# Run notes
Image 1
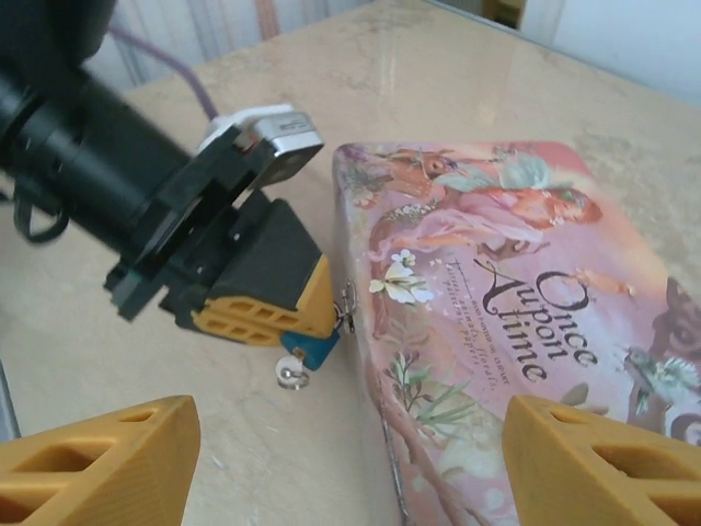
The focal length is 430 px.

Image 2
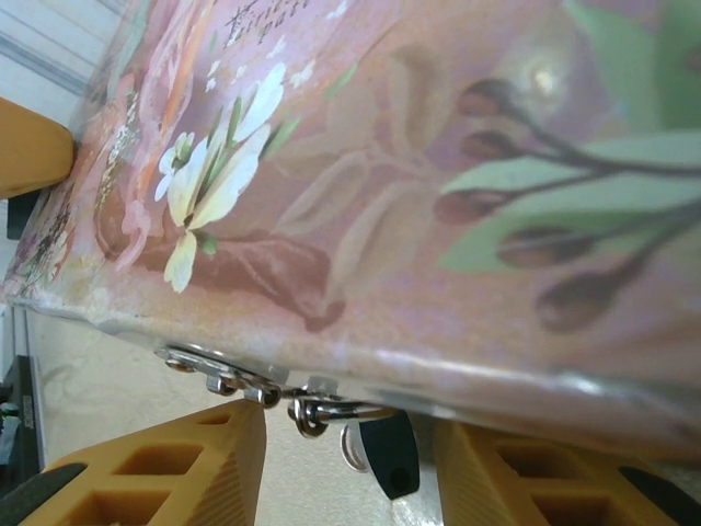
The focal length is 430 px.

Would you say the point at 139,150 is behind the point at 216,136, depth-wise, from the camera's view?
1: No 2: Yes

2

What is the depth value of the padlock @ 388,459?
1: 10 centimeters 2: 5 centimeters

1

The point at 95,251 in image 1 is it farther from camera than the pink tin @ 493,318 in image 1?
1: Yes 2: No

1

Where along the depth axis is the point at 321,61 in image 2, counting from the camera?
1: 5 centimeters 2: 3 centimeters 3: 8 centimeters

1

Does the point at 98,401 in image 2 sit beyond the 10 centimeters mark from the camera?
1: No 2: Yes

2

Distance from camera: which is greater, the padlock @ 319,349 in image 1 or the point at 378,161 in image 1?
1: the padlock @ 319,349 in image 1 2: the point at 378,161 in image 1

2

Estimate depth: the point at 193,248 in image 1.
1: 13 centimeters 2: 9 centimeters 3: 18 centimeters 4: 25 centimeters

3

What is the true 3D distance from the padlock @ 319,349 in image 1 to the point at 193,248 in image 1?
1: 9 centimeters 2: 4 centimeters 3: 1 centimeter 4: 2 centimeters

1

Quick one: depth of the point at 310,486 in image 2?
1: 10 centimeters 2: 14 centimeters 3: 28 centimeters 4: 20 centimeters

2

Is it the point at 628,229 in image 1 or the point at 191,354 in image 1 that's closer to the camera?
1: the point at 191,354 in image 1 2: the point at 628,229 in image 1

2

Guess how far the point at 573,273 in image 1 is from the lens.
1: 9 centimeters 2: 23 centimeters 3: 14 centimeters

2

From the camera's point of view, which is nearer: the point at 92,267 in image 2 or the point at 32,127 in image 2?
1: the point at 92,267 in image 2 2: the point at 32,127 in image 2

1

